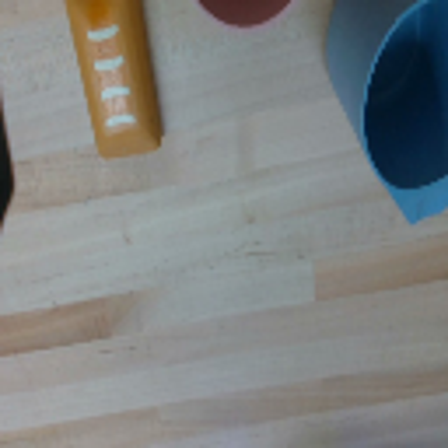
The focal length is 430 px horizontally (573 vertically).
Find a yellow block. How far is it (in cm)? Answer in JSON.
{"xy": [113, 78], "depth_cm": 29.8}
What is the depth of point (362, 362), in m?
0.420
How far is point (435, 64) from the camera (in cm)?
30.8
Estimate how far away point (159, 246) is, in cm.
36.9
